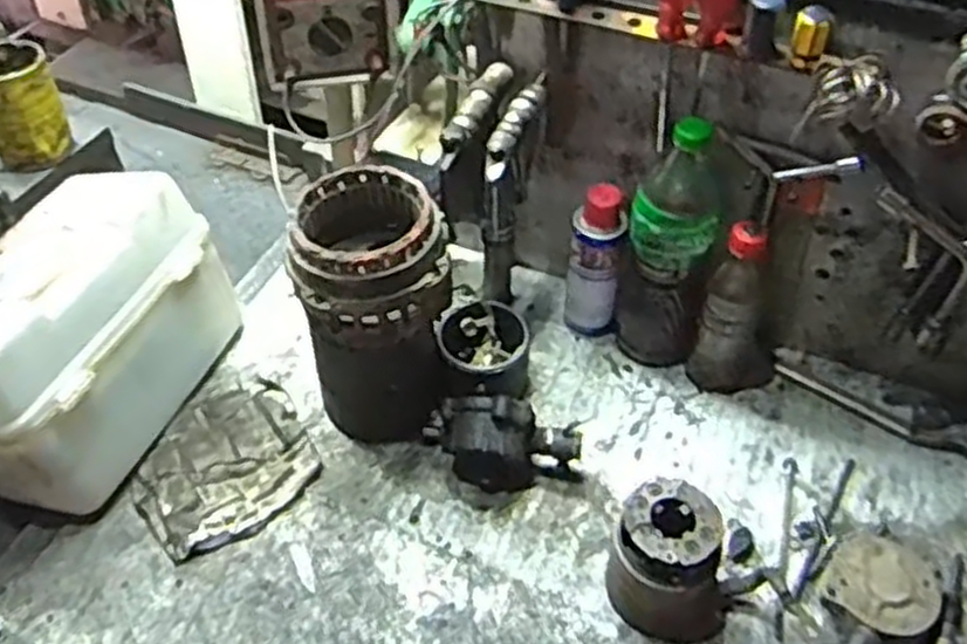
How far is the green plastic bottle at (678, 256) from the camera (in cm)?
85.1
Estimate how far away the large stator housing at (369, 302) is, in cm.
82.8
